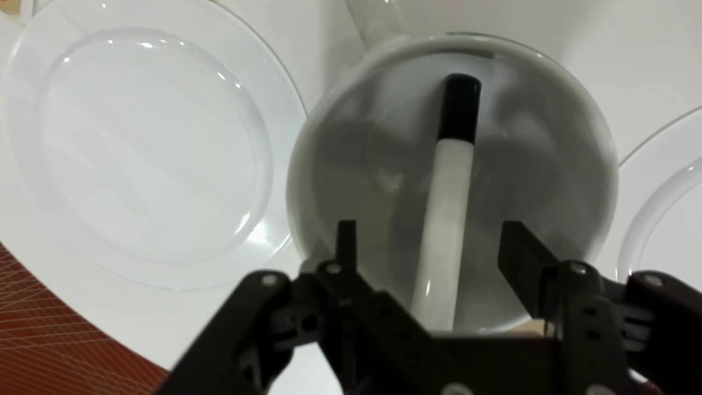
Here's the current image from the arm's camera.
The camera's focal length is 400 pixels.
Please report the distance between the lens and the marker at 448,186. Roughly 176 mm.
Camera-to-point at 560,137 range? Around 171 mm.
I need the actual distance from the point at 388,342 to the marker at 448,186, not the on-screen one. That's roughly 104 mm.
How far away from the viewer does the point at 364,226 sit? Approximately 219 mm.
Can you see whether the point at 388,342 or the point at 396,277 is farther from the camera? The more distant is the point at 396,277.
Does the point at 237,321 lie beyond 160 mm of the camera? Nope
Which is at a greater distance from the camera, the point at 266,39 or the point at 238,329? That's the point at 266,39.
